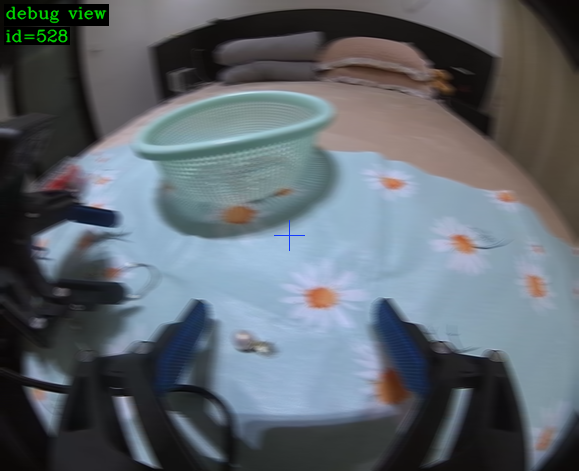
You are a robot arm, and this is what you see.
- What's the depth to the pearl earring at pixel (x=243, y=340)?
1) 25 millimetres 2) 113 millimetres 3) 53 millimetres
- 2) 113 millimetres
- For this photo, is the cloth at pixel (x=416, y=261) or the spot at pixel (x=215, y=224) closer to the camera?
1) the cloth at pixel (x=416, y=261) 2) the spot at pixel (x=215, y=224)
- 1) the cloth at pixel (x=416, y=261)
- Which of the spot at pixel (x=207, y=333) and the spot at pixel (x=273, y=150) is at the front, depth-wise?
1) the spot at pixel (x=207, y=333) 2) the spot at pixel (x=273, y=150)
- 1) the spot at pixel (x=207, y=333)
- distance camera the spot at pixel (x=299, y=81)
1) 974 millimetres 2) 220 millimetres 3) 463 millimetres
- 1) 974 millimetres
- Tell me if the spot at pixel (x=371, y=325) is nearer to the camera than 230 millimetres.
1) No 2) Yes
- 2) Yes
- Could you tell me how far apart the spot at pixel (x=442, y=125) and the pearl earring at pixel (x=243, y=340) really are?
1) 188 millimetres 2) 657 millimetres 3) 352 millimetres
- 2) 657 millimetres
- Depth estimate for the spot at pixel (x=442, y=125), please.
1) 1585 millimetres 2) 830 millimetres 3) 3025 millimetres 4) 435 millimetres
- 4) 435 millimetres
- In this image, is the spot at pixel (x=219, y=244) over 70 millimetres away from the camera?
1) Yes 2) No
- 1) Yes
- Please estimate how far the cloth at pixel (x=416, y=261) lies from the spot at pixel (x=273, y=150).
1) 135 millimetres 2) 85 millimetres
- 1) 135 millimetres
